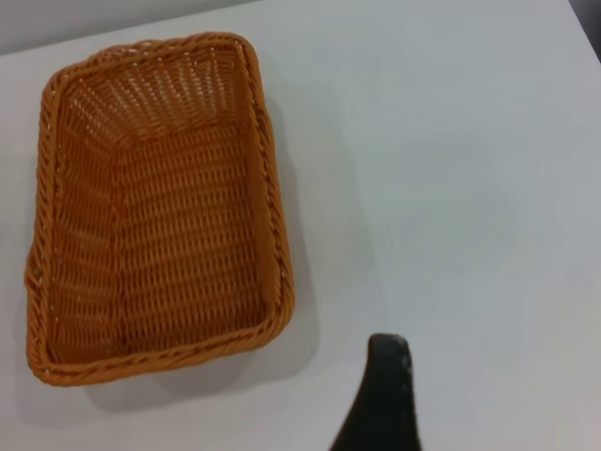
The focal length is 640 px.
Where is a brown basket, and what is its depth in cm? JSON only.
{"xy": [152, 209], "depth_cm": 59.4}
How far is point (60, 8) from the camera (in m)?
0.71
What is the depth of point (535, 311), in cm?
51.5
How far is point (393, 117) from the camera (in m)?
0.62
